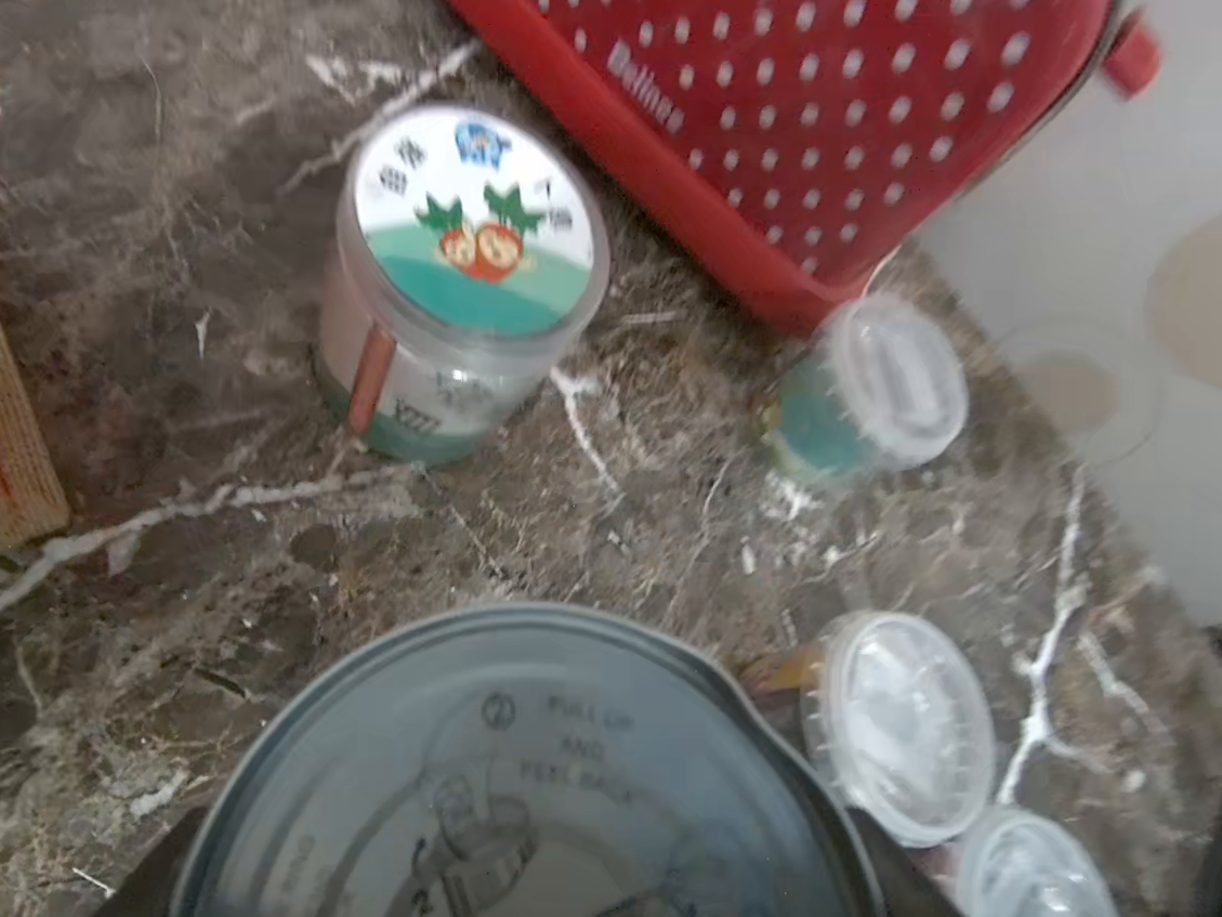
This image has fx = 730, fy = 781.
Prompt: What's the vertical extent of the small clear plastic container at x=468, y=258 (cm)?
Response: Approx. 8.7 centimeters.

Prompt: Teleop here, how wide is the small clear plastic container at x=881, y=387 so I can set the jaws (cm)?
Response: Approx. 6.4 centimeters.

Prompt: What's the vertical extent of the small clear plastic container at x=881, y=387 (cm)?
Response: Approx. 6.5 centimeters.

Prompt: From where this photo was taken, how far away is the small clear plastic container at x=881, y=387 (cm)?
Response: Approx. 30.1 centimeters.

